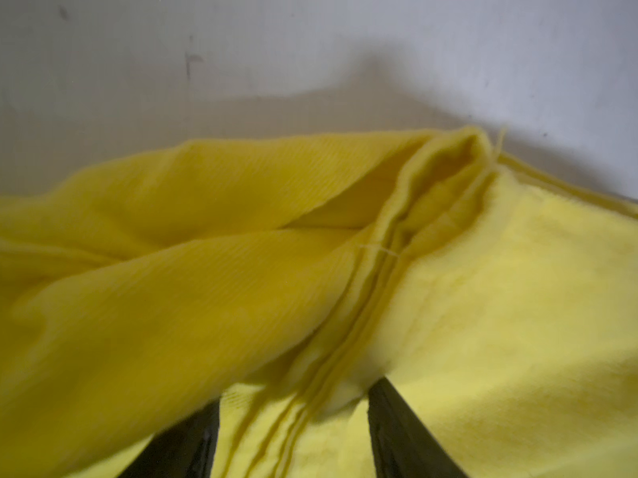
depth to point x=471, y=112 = 95mm
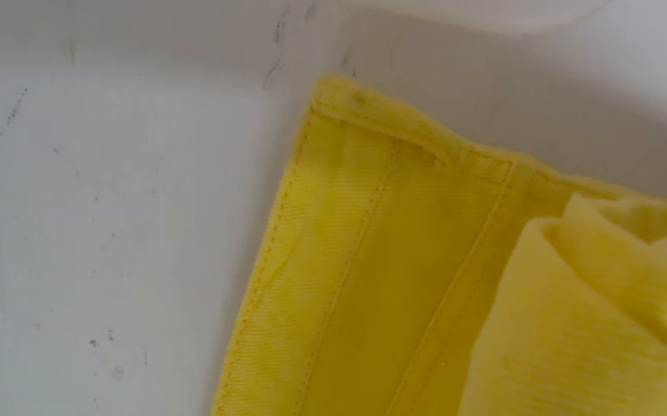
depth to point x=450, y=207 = 191mm
